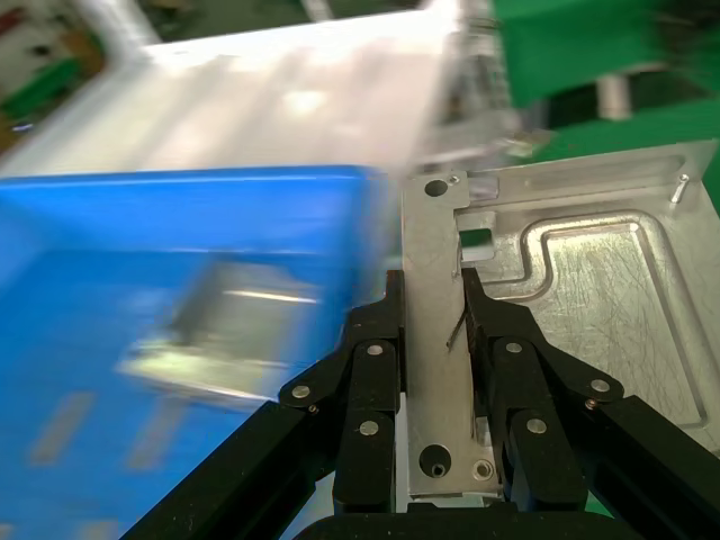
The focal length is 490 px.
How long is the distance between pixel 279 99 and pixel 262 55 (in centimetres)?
13.9

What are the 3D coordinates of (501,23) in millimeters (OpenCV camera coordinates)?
(361, -631, 1228)

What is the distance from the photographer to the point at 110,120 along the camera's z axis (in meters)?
0.644

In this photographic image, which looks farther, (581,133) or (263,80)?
(581,133)

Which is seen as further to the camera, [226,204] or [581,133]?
[581,133]

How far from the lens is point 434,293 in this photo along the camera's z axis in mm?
153

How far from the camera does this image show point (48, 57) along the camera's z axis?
2.453 metres

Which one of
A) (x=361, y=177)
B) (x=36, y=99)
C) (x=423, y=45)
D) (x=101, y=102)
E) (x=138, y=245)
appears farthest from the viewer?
(x=36, y=99)

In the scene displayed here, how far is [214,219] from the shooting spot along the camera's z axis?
0.390m

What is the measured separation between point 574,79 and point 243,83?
3.412 feet

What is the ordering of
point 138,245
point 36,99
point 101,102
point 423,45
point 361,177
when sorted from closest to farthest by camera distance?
point 361,177
point 138,245
point 423,45
point 101,102
point 36,99

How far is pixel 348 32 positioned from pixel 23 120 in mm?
2334

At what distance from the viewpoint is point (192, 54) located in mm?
725

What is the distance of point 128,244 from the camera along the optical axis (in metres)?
0.445

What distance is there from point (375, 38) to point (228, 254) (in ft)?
1.157

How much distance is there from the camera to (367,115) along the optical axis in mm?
493

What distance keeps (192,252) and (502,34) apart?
1.138 meters

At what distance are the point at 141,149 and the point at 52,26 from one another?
2483mm

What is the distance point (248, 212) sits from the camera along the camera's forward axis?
1.218ft

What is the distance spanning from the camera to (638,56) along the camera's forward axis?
121.9 centimetres

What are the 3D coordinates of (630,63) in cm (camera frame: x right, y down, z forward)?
(71.3, -54.5, 123.6)

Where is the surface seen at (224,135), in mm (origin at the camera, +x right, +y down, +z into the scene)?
(-145, -145, 540)
